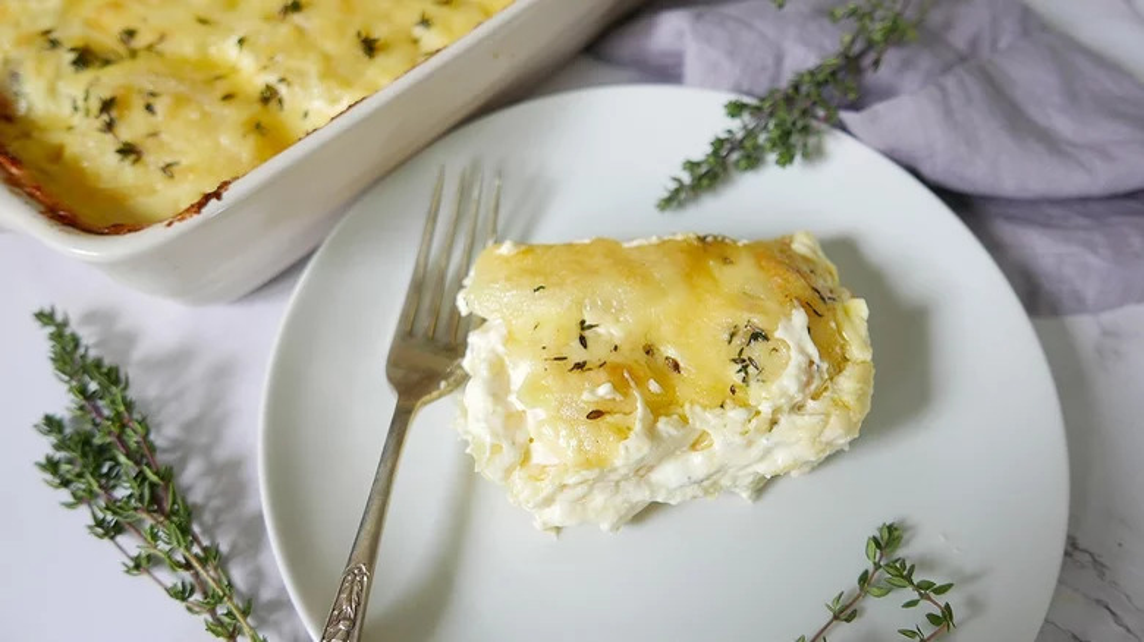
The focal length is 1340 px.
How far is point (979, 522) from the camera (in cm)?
31.8
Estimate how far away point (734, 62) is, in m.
0.39
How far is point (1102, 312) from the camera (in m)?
0.36
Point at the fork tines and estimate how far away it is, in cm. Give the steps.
Location: (448, 258)
Edges: (423, 337), (475, 170)
Apparent span = sqrt((475 - 423)^2 + (337 - 170)^2) = 175 px
Actual span ≈ 4.7 cm
Distance = focal length * actual span / apparent span = 1340 * 4.7 / 175 = 36.0 cm
